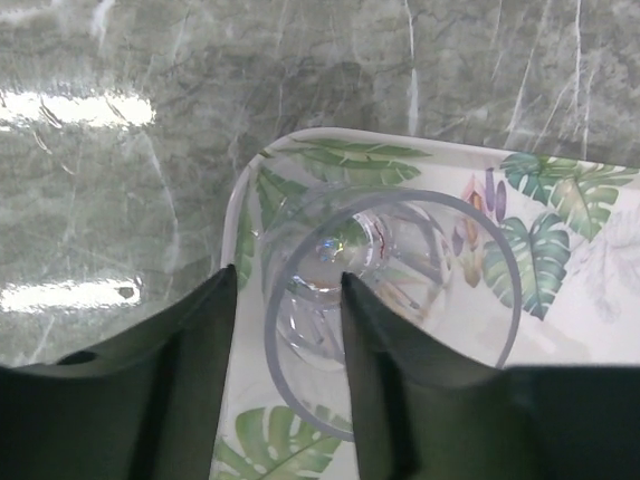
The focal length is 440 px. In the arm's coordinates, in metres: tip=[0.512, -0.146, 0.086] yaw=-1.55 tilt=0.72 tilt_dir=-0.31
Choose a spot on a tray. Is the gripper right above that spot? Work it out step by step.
Tray: pixel (581, 224)
Spot straight below the gripper: (258, 239)
Error right in the picture ~ 0.188 m
Error up in the picture ~ 0.000 m
Picture right, in the arm's axes = (cos(yaw), sin(yaw)) = (cos(-1.55), sin(-1.55)) = (0.021, -1.000)
Picture up, in the arm's axes = (-sin(yaw), cos(yaw)) = (1.000, 0.021)
Move = error right * picture right + error up * picture up = 0.188 * (0.021, -1.000) + 0.000 * (1.000, 0.021) = (0.004, -0.188) m
Target = tip + move = (0.512, -0.146) + (0.004, -0.188) = (0.516, -0.334) m
Distance to move = sqrt(0.004**2 + (-0.188)**2) = 0.188 m
Lined up (within 0.02 m)? 0.188 >= 0.02, so no
